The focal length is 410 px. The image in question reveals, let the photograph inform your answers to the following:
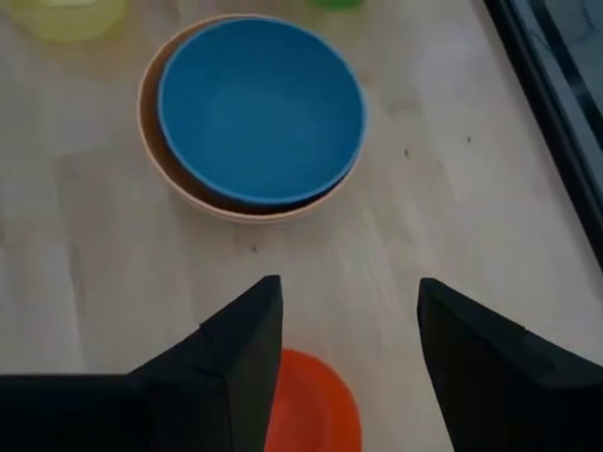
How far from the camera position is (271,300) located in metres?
0.090

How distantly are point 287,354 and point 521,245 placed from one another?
0.256 metres

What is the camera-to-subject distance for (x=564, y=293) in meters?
0.389

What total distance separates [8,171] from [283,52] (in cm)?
25.0

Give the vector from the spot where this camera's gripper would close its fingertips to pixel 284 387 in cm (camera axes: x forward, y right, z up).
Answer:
(20.6, -2.5, -10.6)

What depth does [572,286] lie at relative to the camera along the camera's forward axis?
0.393m

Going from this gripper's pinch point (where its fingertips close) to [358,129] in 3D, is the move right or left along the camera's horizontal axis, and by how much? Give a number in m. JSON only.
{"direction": "right", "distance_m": 0.032}

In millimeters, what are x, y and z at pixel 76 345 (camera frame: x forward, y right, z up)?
(313, -173, -92)

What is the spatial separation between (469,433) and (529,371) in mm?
25

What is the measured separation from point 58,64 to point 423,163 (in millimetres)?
356

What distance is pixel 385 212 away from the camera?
38.3 centimetres

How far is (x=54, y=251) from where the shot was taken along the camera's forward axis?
33.0 cm

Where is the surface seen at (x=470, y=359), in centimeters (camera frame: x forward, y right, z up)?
(7.5, 3.1, -2.5)

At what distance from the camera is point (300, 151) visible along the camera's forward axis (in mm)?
334

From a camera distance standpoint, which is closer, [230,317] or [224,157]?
[230,317]

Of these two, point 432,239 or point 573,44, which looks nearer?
point 432,239

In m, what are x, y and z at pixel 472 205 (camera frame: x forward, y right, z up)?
(0.400, 0.169, 0.020)

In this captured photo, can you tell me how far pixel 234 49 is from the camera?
0.329 metres

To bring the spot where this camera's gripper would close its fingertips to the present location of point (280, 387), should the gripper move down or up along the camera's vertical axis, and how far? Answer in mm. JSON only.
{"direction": "down", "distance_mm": 106}

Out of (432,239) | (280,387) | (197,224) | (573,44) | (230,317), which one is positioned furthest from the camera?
(573,44)

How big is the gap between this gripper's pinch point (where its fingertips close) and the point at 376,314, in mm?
259

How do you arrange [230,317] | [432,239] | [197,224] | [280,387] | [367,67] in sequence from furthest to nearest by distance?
[367,67] > [432,239] > [197,224] > [280,387] > [230,317]

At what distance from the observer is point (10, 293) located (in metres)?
0.316

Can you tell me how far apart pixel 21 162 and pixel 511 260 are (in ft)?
1.477

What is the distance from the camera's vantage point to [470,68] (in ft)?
1.469

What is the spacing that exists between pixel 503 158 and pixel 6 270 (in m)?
0.465

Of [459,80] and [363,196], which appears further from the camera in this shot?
[459,80]
